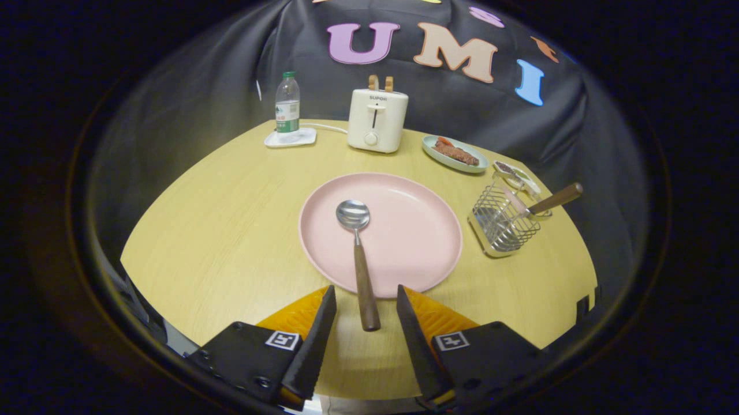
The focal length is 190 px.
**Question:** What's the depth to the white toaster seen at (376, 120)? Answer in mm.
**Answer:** 354

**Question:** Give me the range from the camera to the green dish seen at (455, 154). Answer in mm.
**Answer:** 426

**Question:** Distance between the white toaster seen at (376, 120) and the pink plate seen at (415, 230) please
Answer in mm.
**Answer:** 281

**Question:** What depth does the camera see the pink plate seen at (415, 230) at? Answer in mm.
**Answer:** 250

